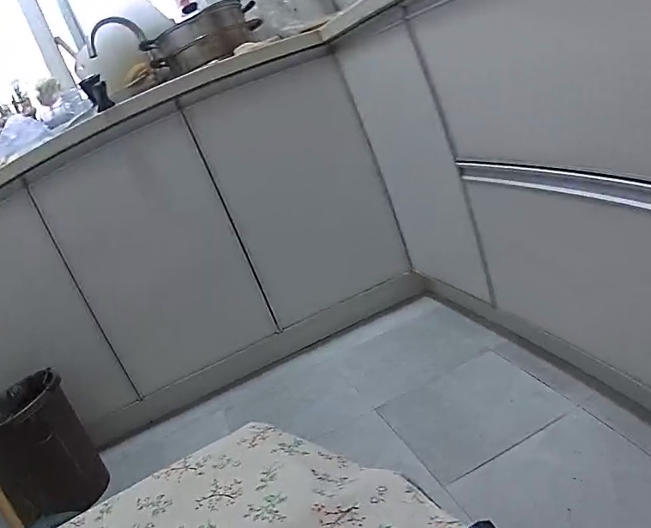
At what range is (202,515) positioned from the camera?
50.4 cm

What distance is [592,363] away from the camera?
0.853 metres

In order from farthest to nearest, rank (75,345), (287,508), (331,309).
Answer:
(331,309)
(75,345)
(287,508)

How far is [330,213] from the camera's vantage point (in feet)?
4.506

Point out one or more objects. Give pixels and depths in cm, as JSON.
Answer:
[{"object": "dark waste bin", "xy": [41, 441], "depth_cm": 97.7}]

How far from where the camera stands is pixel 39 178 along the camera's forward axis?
1119 mm

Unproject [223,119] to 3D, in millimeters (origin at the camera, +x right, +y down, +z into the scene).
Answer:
(-236, -359, 1241)

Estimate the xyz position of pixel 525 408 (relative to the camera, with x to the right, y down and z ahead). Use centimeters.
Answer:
(37.8, 25.1, 91.2)

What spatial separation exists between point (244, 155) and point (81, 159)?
39.0 cm

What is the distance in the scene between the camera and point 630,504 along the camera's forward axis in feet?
2.027

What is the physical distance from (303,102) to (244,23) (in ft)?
1.192

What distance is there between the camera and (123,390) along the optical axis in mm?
1276

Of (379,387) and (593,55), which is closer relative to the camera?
(593,55)

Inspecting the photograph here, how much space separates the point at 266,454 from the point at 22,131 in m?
1.028

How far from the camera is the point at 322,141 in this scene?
52.32 inches

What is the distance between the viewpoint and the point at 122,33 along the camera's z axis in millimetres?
1438

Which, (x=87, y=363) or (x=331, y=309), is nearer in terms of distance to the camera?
(x=87, y=363)

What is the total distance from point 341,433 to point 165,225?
25.28 inches
